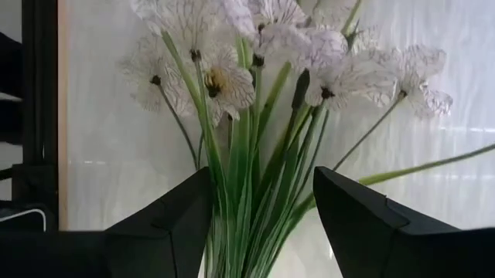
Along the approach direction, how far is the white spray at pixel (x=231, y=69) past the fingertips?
12 millimeters
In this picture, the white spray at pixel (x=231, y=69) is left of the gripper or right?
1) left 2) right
1)
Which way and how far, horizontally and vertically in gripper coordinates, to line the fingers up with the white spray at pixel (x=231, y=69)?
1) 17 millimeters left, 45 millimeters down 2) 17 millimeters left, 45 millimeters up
2)
